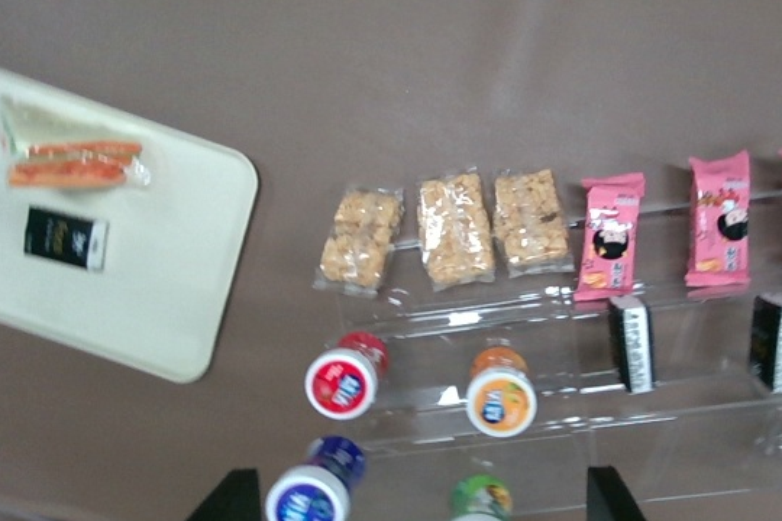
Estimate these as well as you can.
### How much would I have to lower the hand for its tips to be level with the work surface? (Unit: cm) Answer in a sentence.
The tool tip's height over the work surface is 44.8 cm.

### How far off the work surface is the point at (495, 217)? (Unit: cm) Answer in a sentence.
Relative to the work surface, the height of the point at (495, 217) is 3.0 cm.

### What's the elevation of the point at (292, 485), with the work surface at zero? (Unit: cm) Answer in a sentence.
Measured up from the work surface, the point at (292, 485) is at 23.1 cm.

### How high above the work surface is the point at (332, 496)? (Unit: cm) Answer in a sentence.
Relative to the work surface, the height of the point at (332, 496) is 23.0 cm.

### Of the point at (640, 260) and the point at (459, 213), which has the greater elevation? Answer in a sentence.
Of the point at (640, 260) and the point at (459, 213), the point at (459, 213) is higher.

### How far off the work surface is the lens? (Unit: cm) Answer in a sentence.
The lens's height over the work surface is 59.4 cm.

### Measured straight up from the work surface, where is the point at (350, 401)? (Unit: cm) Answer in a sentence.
Measured up from the work surface, the point at (350, 401) is at 16.9 cm.

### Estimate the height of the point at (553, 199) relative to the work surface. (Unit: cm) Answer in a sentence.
Relative to the work surface, the height of the point at (553, 199) is 3.2 cm.

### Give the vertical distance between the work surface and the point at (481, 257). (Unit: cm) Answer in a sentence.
Relative to the work surface, the height of the point at (481, 257) is 5.3 cm.

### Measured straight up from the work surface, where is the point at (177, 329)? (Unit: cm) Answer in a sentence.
The point at (177, 329) is 0.0 cm above the work surface.

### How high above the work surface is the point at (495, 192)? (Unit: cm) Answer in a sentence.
The point at (495, 192) is 2.1 cm above the work surface.

